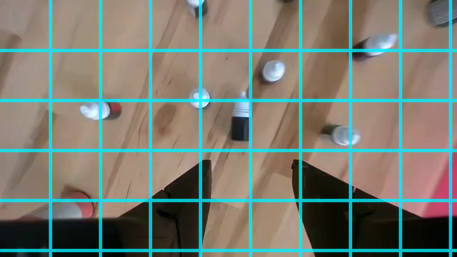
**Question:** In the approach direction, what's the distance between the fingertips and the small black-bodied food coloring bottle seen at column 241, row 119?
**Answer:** approximately 4.4 inches

